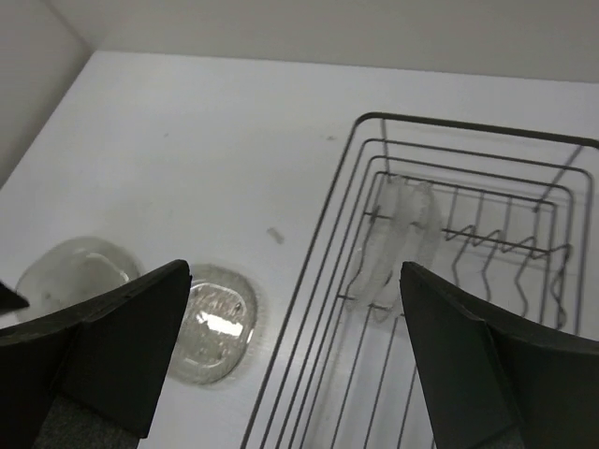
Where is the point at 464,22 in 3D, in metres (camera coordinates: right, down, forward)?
(0.201, -0.255, 0.465)

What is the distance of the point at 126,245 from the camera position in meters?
0.543

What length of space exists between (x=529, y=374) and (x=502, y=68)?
558mm

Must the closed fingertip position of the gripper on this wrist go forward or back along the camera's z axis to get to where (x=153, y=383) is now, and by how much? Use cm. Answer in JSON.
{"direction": "back", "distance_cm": 3.3}

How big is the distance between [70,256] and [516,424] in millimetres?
635

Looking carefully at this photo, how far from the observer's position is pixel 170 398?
1.431 ft

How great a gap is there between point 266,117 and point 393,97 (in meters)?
0.200

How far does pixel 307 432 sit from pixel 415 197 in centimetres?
30.3

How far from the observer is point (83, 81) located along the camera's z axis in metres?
0.735

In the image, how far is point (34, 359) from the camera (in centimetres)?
6.6

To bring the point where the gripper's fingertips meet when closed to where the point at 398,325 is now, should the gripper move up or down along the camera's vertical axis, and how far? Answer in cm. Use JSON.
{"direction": "down", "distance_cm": 9.7}

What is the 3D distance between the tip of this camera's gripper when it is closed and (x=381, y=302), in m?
0.302

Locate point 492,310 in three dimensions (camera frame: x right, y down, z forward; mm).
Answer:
(47, 22, 92)

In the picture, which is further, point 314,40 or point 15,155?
point 15,155

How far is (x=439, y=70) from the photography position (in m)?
0.545

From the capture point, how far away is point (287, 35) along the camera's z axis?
575 mm

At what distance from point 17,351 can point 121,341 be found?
3.5 centimetres

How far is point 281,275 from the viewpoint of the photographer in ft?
1.543

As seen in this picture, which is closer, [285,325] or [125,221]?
[285,325]

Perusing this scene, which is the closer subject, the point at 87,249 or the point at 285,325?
the point at 285,325

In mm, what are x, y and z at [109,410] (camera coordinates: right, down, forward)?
(-50, 47, 91)

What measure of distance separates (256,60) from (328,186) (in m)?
0.300

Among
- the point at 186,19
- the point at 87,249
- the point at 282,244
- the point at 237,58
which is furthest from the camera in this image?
the point at 237,58

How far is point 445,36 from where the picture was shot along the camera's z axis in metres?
0.491

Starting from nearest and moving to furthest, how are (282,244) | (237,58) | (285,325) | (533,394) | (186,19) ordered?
(533,394)
(285,325)
(282,244)
(186,19)
(237,58)

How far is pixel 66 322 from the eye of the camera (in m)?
0.082

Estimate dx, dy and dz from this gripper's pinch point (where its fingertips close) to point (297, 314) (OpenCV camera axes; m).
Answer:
(-0.007, 0.093, 0.296)
